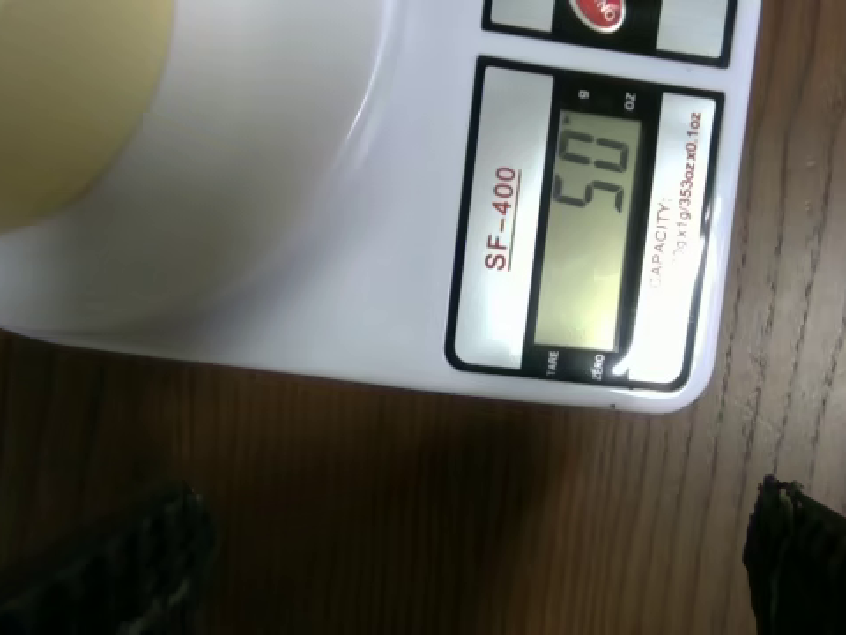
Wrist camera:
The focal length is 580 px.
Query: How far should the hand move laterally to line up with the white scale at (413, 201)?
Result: Left by 0.6 in
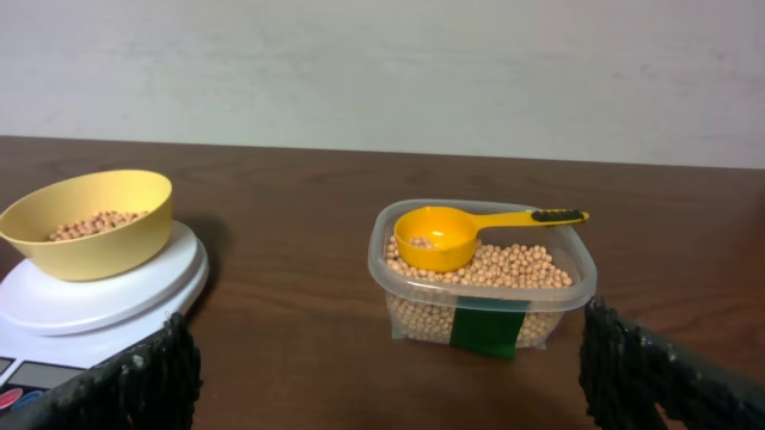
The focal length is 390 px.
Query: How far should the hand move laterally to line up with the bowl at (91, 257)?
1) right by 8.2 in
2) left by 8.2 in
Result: 2
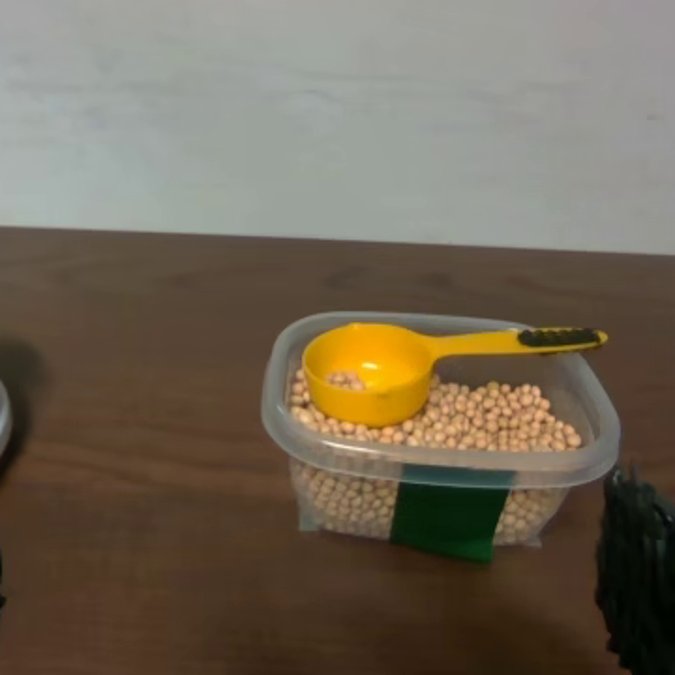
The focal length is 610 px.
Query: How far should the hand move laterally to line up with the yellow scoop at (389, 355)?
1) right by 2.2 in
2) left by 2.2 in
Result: 1
